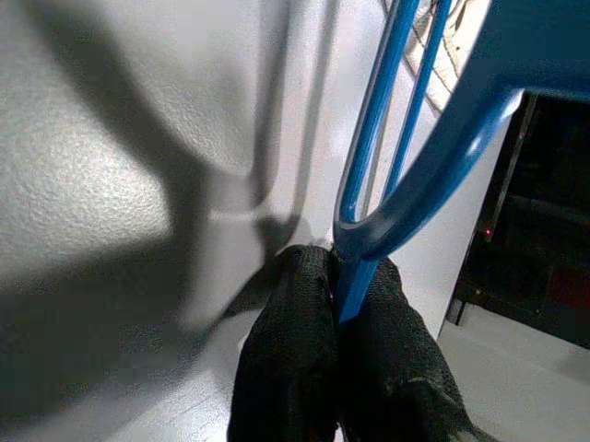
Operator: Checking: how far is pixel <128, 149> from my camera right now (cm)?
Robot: approx. 6.3 centimetres
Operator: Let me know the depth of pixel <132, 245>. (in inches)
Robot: approx. 2.7 inches
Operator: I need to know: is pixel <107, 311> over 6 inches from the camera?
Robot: no
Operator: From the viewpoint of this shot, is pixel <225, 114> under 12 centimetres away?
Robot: yes
